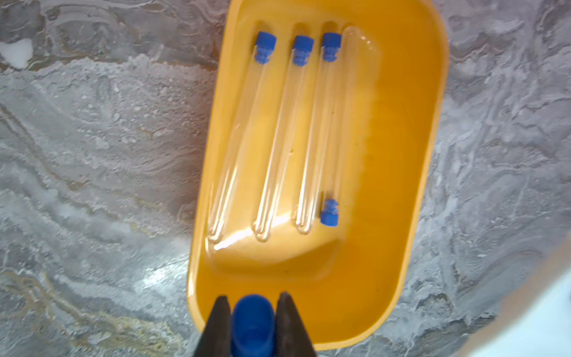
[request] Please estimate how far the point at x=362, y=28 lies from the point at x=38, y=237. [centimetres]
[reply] 29.1
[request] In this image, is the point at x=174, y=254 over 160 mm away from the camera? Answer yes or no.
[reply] Yes
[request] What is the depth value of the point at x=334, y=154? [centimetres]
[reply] 27.6
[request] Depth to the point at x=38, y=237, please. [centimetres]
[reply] 20.6
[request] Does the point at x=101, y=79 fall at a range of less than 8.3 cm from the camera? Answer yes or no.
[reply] No
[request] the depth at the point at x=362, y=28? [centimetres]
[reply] 25.0
